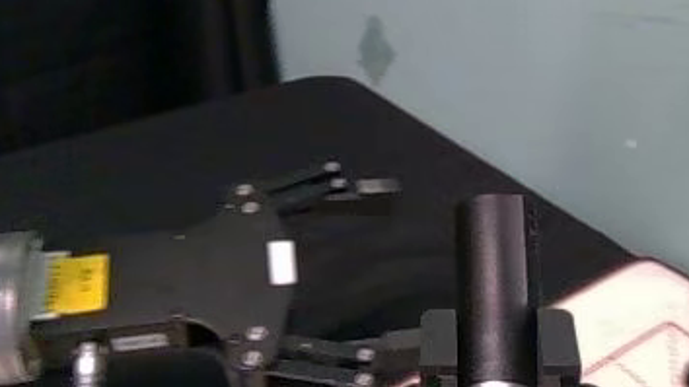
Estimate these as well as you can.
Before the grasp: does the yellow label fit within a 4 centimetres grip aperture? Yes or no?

yes

